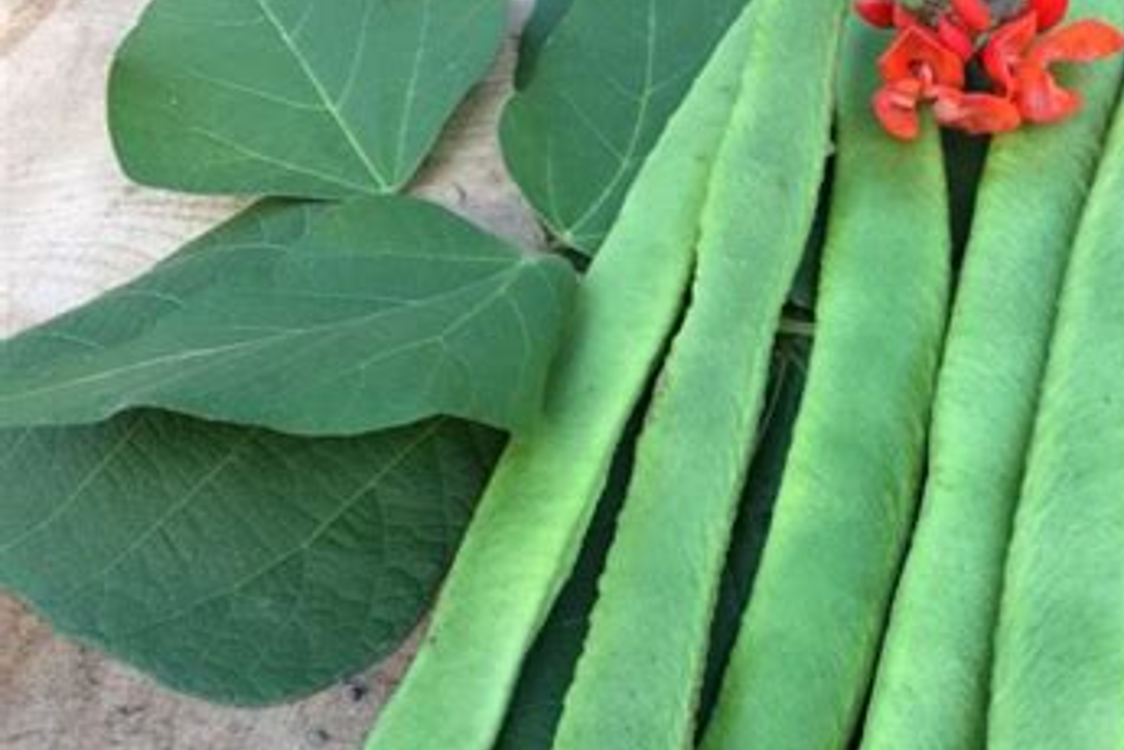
> Compute the depth of the flower petal seen at (1080,44) in camera coordinates. (in cm) Answer in JSON.
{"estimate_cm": 54.3}
> Give me the depth of the green leaf seen at (558,647). (in cm) Answer in JSON.
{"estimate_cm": 48.4}
